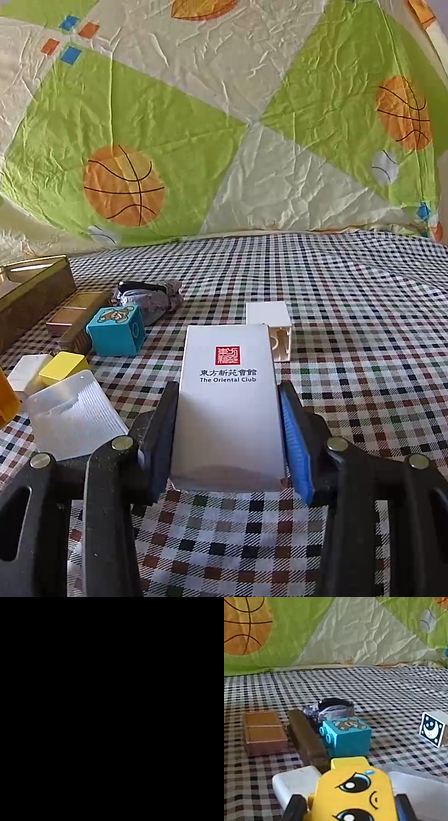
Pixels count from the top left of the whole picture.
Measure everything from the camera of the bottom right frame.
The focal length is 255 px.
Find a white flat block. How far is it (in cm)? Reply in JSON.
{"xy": [293, 785], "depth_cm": 17.3}
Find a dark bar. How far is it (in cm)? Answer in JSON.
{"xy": [308, 742], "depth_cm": 22.5}
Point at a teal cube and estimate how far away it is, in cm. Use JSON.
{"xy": [348, 738], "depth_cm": 23.4}
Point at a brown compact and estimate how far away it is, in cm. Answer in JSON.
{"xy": [264, 733], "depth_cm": 24.5}
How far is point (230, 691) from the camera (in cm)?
39.7
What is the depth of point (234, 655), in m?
0.432
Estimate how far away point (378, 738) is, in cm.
29.3
